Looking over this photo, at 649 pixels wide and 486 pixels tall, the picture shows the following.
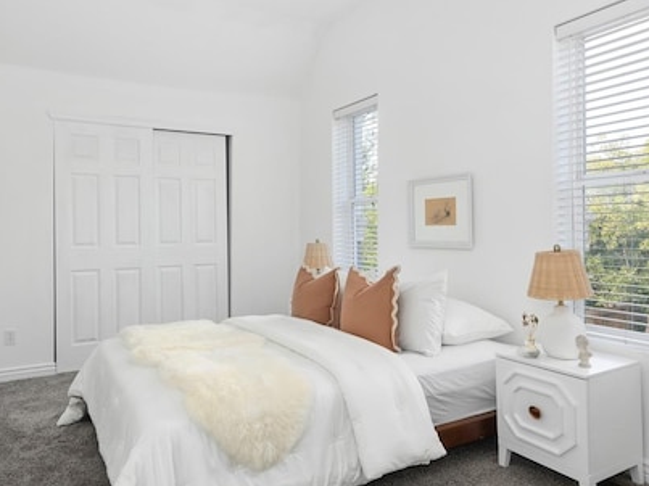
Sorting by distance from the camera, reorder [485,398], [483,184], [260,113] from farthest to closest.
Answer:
1. [260,113]
2. [483,184]
3. [485,398]

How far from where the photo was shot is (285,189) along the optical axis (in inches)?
209

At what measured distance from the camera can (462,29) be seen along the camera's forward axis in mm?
3391

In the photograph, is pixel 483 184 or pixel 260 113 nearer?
pixel 483 184

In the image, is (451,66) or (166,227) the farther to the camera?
(166,227)

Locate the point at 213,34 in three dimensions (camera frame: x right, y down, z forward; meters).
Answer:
(-0.93, -1.74, 4.48)

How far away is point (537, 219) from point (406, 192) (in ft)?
3.70

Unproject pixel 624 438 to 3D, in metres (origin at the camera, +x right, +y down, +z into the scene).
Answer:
(1.29, 0.85, 2.27)

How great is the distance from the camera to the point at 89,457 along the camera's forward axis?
8.57ft

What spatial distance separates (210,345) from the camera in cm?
272

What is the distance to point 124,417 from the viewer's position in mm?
2021

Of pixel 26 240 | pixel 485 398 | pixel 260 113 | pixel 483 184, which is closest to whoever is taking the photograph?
pixel 485 398

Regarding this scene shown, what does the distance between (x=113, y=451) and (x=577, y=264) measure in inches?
83.4

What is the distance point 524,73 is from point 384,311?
5.03 ft

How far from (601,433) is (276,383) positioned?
136 centimetres

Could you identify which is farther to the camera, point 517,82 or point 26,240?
point 26,240

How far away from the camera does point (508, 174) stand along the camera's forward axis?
3054 millimetres

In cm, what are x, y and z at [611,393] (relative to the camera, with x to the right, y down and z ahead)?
(121, 64, 222)

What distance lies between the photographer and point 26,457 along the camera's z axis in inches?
103

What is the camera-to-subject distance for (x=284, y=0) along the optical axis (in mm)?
4236

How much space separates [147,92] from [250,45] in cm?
99

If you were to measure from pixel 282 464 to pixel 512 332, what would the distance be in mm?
1651

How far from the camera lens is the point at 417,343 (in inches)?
108
